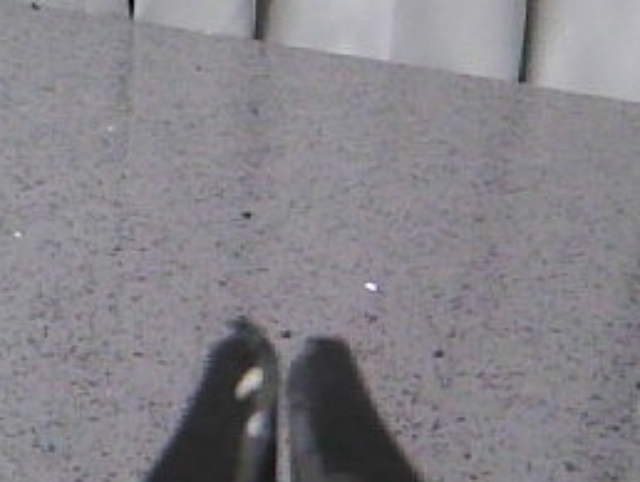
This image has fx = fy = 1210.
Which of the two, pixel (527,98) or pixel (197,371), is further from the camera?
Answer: Pixel (527,98).
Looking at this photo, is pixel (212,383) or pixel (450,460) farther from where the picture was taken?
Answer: Pixel (450,460).
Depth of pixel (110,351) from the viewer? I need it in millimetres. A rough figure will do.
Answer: Approx. 470 mm.
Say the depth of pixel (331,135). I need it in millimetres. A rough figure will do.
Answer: Approx. 648 mm.
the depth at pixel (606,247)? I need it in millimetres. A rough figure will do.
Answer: Approx. 574 mm.
